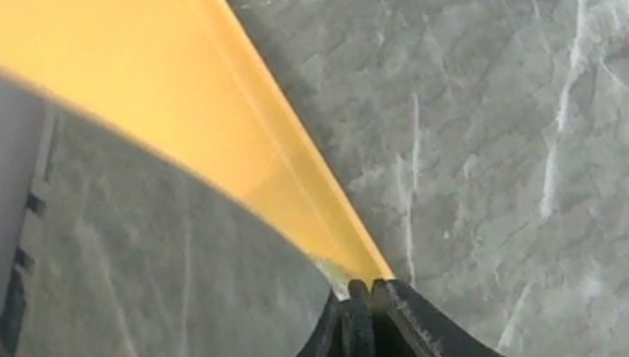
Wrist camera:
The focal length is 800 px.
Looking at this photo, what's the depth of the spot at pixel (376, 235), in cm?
Roughly 26.2 centimeters from the viewpoint.

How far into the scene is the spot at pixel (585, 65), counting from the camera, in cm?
27.5 centimeters, roughly.

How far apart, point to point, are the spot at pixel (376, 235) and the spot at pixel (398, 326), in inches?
It comes to 6.2 inches.

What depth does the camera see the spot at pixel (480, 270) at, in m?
Approximately 0.260 meters.

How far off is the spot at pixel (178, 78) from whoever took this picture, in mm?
About 271 millimeters.

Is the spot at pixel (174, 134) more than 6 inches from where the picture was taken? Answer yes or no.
Yes.

